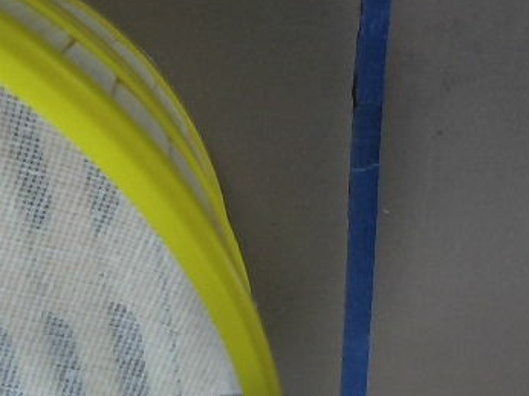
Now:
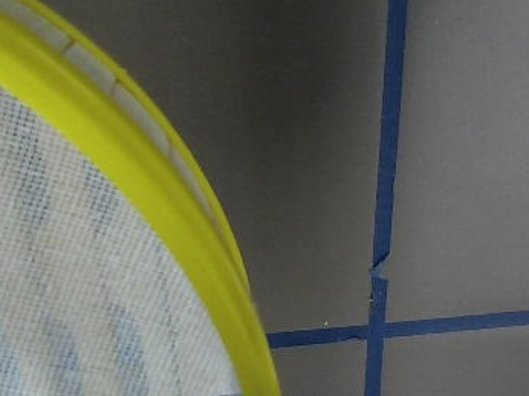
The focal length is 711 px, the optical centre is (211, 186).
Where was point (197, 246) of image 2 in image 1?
moved
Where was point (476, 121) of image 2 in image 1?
out of view
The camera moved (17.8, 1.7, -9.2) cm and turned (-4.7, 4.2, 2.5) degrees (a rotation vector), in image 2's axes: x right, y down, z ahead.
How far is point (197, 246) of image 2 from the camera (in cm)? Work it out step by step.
In image 1: it moved, so can't triangulate
Estimated depth: about 11.4 cm
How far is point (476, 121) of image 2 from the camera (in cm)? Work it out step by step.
In image 1: out of view, so can't triangulate
Estimated depth: about 38.1 cm
